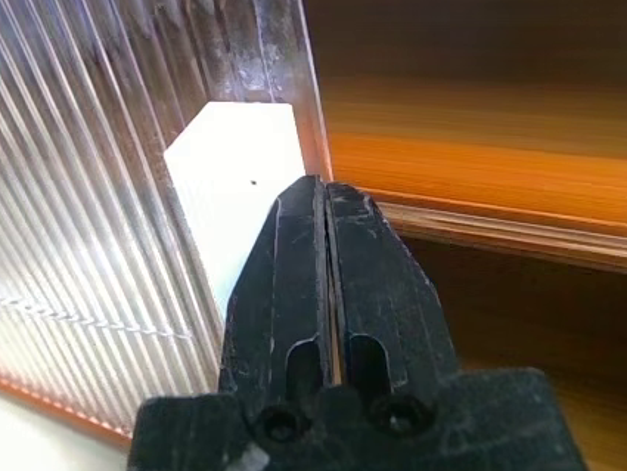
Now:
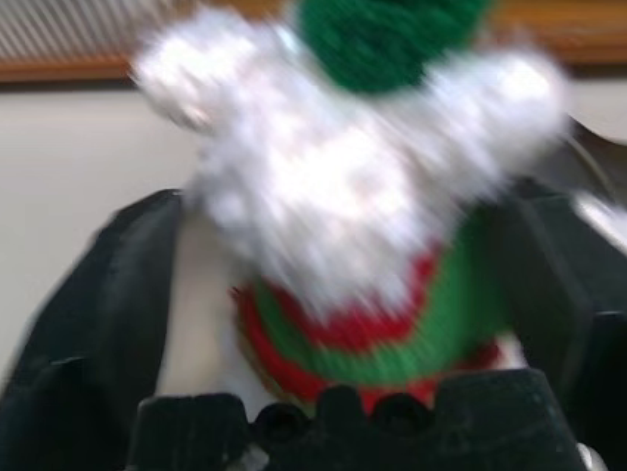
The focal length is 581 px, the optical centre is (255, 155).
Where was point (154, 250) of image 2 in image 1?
on the gripper
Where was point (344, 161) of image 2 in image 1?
out of view
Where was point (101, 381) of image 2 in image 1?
on the gripper
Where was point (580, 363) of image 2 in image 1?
on the gripper
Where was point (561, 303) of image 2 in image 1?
on the gripper
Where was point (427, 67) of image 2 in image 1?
out of view
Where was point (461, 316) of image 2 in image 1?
out of view
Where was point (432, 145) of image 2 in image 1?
out of view
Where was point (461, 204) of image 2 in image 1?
out of view
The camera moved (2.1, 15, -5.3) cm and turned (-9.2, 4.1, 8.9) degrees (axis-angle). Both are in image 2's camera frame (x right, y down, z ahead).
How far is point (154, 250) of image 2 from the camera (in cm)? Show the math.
In image 1: it moves with the camera, so can't triangulate
Estimated depth ≈ 9.9 cm
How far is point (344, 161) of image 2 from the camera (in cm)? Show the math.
In image 1: out of view, so can't triangulate
Estimated depth ≈ 10.2 cm
